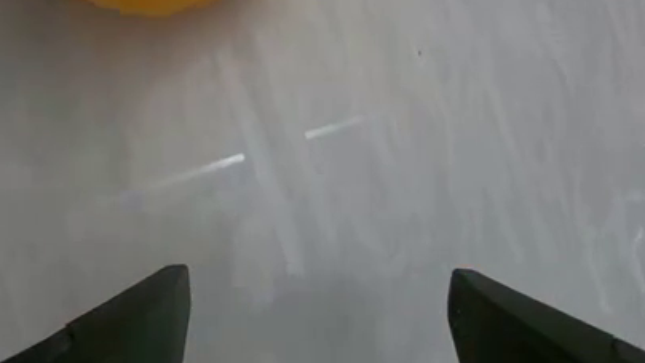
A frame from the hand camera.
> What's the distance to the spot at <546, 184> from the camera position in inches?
Around 7.0 in.
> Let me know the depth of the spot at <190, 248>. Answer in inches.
That's 5.6 in.
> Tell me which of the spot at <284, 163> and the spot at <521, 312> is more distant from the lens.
The spot at <284, 163> sits farther back.
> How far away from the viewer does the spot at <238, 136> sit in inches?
5.9 in, roughly.
